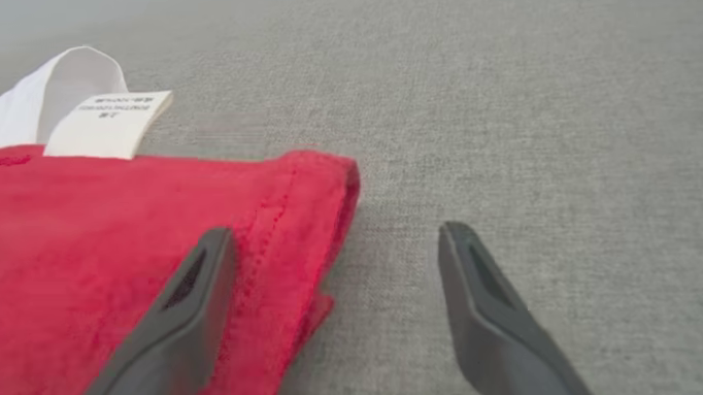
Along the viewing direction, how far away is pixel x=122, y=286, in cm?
Somewhere near 9.6 centimeters.

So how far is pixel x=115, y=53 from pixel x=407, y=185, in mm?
It's about 245 millimeters.

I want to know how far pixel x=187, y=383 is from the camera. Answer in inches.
3.1 inches, roughly.

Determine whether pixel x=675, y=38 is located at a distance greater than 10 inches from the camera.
no

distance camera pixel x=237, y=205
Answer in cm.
Pixel x=237, y=205 sits about 11.2 centimeters away.

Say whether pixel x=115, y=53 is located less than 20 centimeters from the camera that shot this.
no

